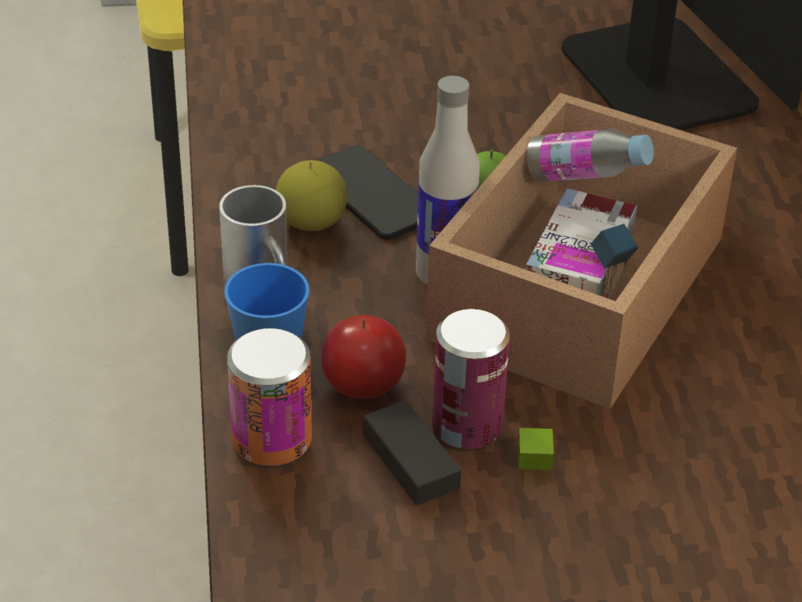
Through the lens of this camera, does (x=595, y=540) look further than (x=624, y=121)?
No

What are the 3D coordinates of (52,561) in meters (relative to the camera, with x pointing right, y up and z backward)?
(-0.477, -0.356, -2.393)

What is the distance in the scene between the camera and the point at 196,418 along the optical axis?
8.559 ft

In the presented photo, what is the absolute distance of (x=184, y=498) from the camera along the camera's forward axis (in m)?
2.49

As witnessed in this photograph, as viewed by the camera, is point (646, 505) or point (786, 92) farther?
point (786, 92)

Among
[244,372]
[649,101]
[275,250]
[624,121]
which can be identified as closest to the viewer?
[244,372]

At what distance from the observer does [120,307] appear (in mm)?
2796

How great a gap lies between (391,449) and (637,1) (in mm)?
727

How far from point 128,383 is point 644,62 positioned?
1007 millimetres

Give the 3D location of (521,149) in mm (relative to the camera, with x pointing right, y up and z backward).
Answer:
(123, 155, -1789)

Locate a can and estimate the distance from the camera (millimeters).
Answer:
[270, 397], 1546 millimeters

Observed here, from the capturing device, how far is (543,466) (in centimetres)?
160.9

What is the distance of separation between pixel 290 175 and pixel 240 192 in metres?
0.10

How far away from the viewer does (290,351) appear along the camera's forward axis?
1.56 meters

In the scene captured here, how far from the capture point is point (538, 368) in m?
1.69

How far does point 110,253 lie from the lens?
9.512 feet

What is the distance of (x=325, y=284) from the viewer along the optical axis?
71.07 inches

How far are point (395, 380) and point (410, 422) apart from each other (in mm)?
51
